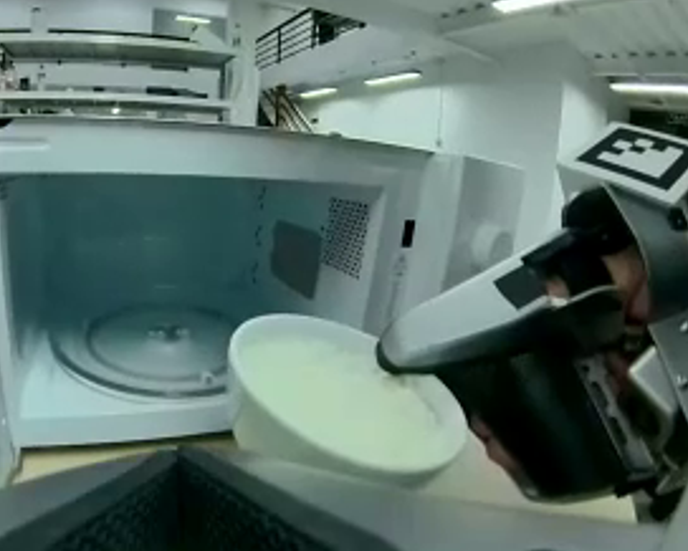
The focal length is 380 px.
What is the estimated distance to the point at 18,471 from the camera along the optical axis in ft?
0.646

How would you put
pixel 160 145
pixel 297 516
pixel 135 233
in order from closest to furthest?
pixel 297 516 < pixel 160 145 < pixel 135 233

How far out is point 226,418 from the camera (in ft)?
0.990

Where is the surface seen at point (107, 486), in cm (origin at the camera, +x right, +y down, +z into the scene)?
(-5.0, 5.1, 7.0)

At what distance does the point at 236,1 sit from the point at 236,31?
17.75 inches

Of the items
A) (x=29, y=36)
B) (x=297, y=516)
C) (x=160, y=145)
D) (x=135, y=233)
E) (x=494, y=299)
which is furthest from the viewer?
(x=29, y=36)

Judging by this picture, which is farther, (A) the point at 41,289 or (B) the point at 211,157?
(A) the point at 41,289

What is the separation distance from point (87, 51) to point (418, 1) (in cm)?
349.6

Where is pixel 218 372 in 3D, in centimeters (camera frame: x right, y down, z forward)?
(-10.8, 9.0, 32.9)

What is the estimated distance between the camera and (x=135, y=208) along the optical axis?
433mm

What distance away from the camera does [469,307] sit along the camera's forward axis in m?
0.179

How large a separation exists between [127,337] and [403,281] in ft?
0.902

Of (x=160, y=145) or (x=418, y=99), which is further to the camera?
(x=418, y=99)

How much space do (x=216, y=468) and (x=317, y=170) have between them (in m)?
0.222

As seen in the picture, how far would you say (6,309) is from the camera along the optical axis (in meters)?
0.174

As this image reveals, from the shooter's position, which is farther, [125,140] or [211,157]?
[211,157]

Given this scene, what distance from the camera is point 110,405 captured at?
24.9cm

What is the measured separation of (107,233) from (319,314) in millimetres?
288

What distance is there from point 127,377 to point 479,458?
33.9 centimetres

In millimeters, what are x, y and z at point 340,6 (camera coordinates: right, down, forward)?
(163, -2724, 3574)

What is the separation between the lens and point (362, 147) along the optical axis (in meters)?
0.289

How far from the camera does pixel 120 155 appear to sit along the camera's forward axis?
189mm

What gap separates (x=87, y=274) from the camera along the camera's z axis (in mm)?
410
